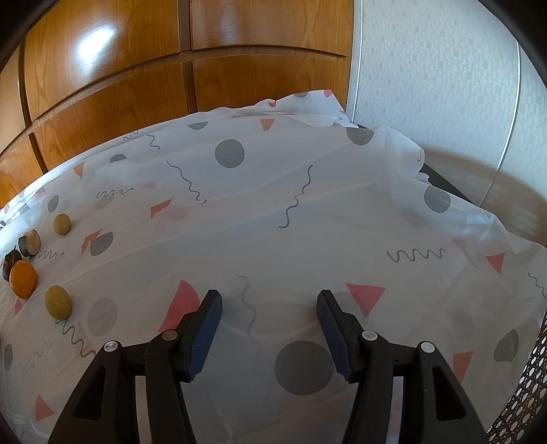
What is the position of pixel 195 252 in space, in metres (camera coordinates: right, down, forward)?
(-0.053, 0.011, 0.145)

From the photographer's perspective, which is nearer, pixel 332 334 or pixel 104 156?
pixel 332 334

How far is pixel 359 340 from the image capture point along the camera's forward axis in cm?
7.0

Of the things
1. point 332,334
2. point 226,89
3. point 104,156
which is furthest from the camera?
point 226,89

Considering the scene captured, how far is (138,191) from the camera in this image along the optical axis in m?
0.21

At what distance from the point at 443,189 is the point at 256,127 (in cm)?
29.7

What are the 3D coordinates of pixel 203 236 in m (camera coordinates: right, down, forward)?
(-0.050, -0.001, 0.156)

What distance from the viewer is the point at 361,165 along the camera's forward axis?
0.623 feet

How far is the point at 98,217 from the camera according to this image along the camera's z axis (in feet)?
0.59

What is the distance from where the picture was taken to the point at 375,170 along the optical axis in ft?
0.62

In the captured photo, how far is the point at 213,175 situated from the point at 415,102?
41.1 cm

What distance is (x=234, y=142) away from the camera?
19.3 cm

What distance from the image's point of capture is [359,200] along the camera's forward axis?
0.19 meters

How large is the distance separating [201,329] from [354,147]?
0.20 metres

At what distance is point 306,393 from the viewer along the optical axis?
0.268 feet

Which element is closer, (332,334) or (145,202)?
(332,334)

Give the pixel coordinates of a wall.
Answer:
[444, 85]

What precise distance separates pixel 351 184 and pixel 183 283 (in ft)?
0.58
